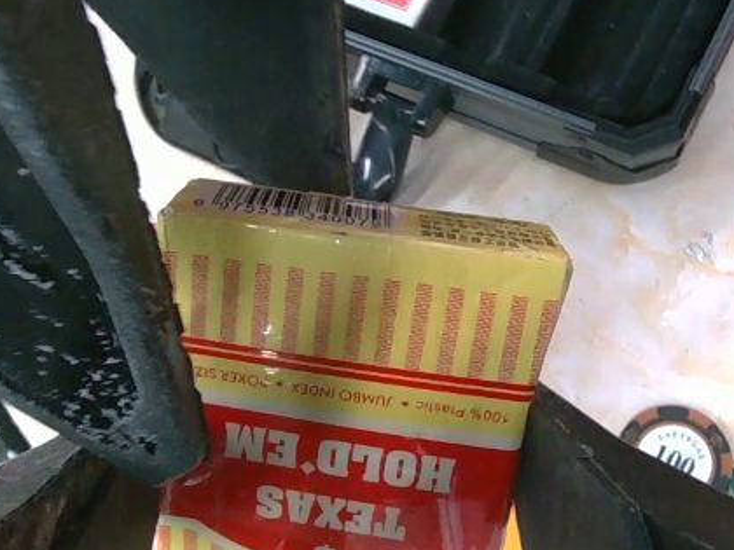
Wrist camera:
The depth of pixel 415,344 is 12.1 centimetres.
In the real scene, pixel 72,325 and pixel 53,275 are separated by 0.7 centimetres, point to point.
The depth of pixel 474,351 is 12.1 centimetres.
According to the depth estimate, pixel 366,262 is 11.7 centimetres from the camera.
